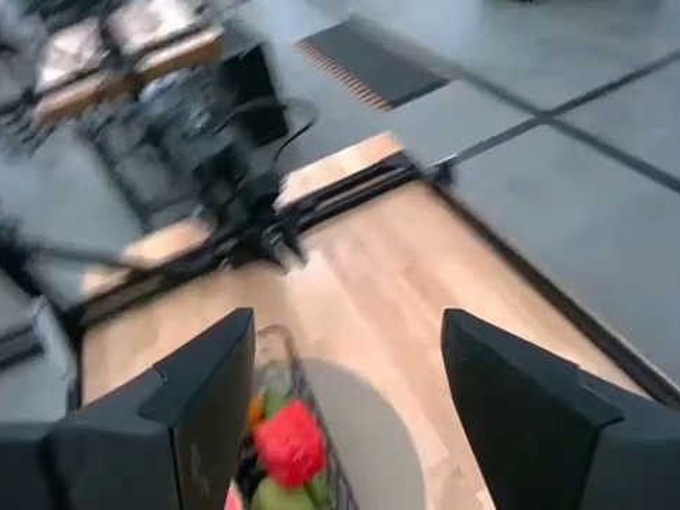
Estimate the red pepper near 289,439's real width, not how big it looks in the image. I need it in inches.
2.7 inches
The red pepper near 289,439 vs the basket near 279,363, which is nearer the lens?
The red pepper
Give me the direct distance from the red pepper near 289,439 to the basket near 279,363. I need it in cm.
24.2 centimeters
